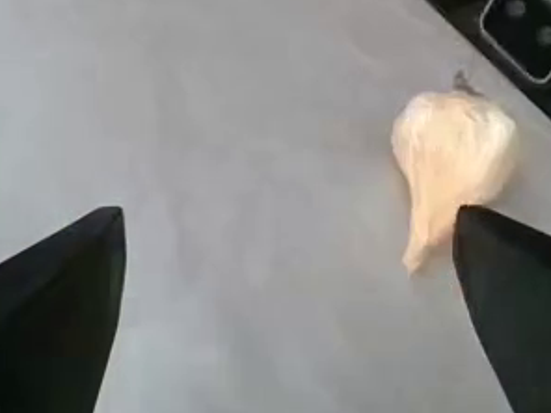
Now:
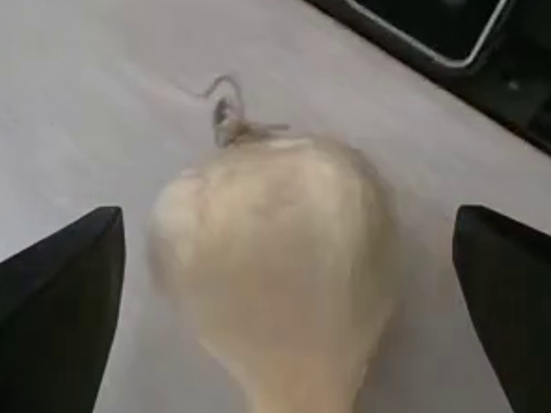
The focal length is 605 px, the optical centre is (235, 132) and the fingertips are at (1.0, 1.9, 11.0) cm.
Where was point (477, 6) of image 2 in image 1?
out of view
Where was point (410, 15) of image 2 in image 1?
[516, 47]
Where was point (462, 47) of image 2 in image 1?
[542, 71]
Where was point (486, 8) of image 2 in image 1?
out of view
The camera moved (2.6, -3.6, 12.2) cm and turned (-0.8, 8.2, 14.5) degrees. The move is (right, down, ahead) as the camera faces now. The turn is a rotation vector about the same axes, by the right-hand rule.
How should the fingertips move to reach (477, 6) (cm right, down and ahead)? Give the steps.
In image 1: out of view, so can't triangulate
Depth by eye ≈ 13.9 cm
Right of the camera = (x - centre x) × depth / focal length = (477 - 235) × 13.9 / 605 = 5.6 cm
Down from the camera = (y - centre y) × depth / focal length = (6 - 132) × 13.9 / 605 = -2.9 cm
From the fingertips = (right, down, depth) - fingertips = (5.6, -2.9, 13.9) - (1.0, 1.9, 11.0) = (4.6, -4.8, 2.9) cm
Is that point where the fingertips would close? no
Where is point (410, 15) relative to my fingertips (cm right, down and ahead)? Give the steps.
In image 1: (516, 47)
Lens distortion: small, but there's too little parallax to triangulate reliably
Depth by eye ≈ 15.1 cm
Right of the camera = (x - centre x) × depth / focal length = (410 - 235) × 15.1 / 605 = 4.4 cm
Down from the camera = (y - centre y) × depth / focal length = (15 - 132) × 15.1 / 605 = -2.9 cm
From the fingertips = (right, down, depth) - fingertips = (4.4, -2.9, 15.1) - (1.0, 1.9, 11.0) = (3.4, -4.8, 4.1) cm
Is that point where the fingertips would close? no
